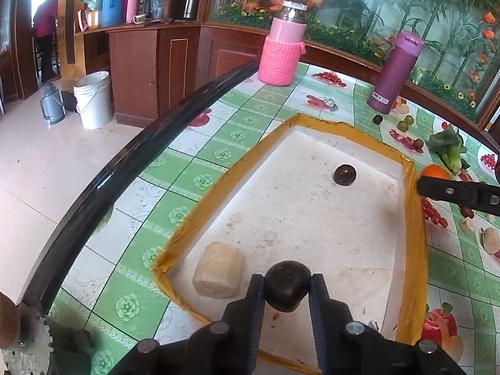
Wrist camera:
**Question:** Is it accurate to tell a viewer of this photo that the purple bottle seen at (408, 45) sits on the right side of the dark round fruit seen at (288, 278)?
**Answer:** Yes.

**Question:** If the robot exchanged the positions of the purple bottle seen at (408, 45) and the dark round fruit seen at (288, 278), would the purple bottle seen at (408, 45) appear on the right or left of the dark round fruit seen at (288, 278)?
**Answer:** Left.

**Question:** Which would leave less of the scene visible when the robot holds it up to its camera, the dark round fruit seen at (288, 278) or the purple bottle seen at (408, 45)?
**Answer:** The purple bottle.

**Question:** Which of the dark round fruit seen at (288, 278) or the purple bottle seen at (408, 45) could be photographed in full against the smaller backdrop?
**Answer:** The dark round fruit.

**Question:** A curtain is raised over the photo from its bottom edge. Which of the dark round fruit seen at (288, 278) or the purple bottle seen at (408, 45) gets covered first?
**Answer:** The dark round fruit.

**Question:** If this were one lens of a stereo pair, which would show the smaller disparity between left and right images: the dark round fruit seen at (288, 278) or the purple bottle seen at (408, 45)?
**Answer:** The purple bottle.

